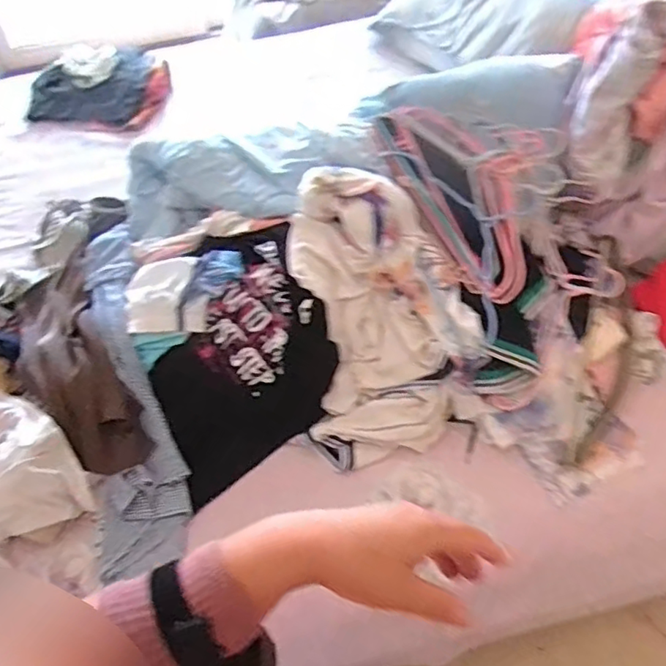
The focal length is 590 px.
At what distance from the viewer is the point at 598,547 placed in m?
0.986

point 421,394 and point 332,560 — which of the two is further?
point 421,394

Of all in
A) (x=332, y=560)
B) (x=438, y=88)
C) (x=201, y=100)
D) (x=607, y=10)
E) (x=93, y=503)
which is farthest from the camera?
(x=201, y=100)

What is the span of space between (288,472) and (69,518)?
0.362m

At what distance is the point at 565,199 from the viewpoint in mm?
1072

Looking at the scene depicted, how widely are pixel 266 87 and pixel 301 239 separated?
0.915 m

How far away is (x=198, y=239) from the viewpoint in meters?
1.119

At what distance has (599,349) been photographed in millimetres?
1018

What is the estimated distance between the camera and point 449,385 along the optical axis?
3.321ft

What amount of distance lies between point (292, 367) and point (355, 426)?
0.150 m

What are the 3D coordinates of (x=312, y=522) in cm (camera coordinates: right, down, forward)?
(-1.3, 12.5, 38.6)

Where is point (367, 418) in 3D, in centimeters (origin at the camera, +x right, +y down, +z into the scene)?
(6.0, 14.9, 102.7)

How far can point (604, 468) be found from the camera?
97.2 cm

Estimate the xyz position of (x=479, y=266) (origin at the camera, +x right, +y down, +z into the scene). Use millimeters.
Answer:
(258, -117, 1038)

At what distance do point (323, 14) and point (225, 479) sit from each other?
164.7 cm

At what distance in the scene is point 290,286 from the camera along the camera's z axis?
104.3 centimetres

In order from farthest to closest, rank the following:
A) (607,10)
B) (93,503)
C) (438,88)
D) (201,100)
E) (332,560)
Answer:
(201,100) > (607,10) > (438,88) > (93,503) > (332,560)

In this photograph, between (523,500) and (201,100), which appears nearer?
(523,500)

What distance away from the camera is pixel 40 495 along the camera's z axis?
94.5 cm

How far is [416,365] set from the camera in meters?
1.026

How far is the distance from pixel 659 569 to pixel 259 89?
1.562m

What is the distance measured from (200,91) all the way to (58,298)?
33.20 inches

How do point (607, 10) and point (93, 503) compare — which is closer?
point (93, 503)
